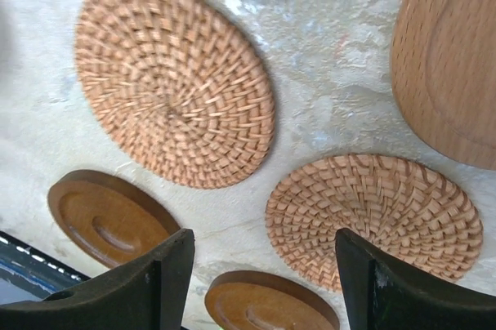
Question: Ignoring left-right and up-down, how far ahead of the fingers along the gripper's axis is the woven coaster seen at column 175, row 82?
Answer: About 4.6 cm.

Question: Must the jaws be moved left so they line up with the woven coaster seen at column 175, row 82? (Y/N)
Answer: Y.

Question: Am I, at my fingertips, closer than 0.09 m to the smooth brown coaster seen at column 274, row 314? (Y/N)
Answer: N.

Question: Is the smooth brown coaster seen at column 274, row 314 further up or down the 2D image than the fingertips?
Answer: Down.

